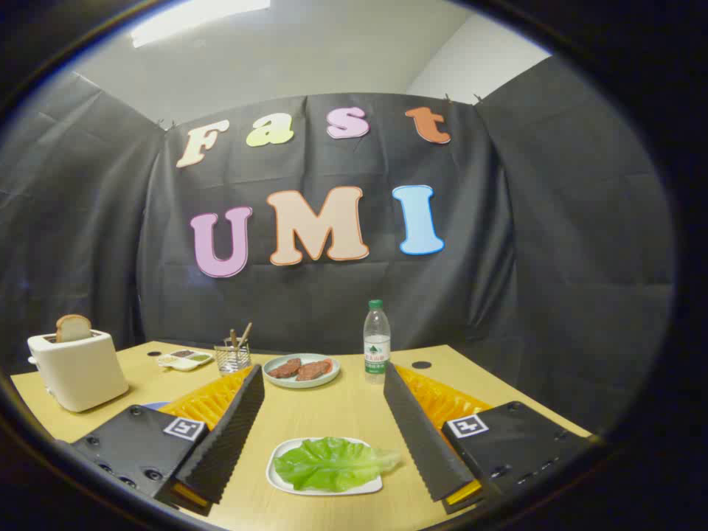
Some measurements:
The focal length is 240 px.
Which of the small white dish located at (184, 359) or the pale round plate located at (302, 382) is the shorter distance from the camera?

That's the pale round plate.

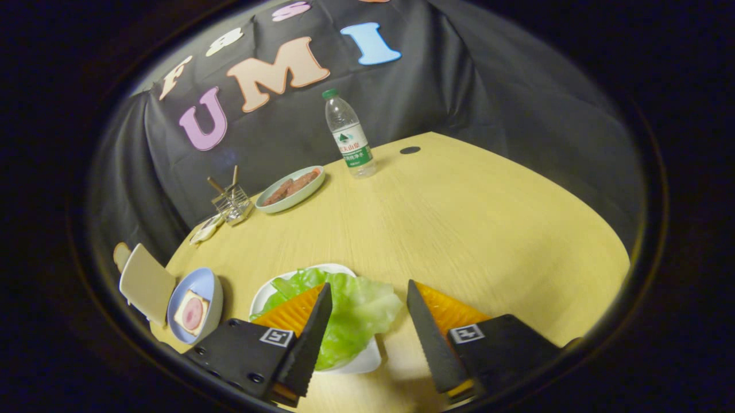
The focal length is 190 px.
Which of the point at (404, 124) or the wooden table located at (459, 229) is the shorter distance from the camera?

That's the wooden table located at (459, 229).

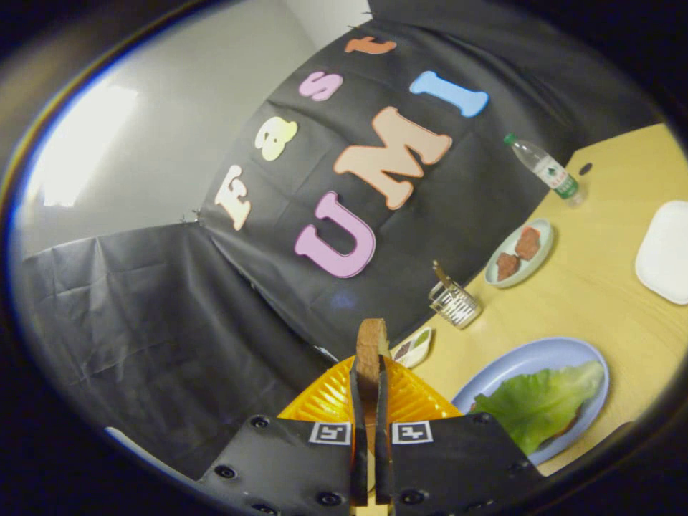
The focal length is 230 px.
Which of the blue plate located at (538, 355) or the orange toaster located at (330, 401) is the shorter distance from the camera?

That's the orange toaster.

